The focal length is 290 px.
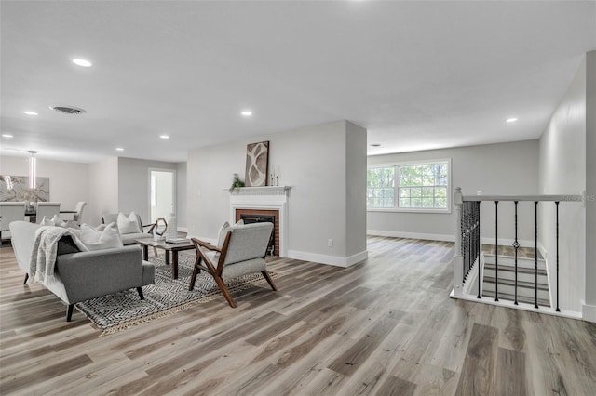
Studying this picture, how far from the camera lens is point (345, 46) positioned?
8.02 feet

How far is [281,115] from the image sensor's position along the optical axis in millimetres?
4465

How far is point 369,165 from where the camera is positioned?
859 cm

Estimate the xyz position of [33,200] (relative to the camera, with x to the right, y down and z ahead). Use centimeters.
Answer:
(-815, 7, 900)

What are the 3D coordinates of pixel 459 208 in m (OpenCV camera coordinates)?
(1.83, 0.12, 3.31)

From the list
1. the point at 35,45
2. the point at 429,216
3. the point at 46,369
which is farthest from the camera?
the point at 429,216

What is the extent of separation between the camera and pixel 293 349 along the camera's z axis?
7.06 feet

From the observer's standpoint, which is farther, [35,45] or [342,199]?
[342,199]

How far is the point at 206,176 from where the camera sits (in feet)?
23.6

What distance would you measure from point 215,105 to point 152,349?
9.86ft

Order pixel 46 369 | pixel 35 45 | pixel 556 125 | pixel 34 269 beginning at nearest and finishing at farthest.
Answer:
1. pixel 46 369
2. pixel 35 45
3. pixel 34 269
4. pixel 556 125

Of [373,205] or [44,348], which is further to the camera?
[373,205]

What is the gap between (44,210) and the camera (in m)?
7.40

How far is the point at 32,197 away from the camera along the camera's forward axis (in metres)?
8.97

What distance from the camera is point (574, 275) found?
293cm

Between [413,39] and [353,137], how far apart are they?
262 cm

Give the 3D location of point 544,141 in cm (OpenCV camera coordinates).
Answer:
(459, -105, 544)

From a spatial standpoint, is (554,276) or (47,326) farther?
(554,276)

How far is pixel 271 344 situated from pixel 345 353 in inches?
22.2

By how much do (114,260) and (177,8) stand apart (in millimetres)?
2315

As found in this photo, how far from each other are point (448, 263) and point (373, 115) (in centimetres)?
278

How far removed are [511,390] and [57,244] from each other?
3.54 meters

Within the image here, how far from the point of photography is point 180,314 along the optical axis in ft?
9.21
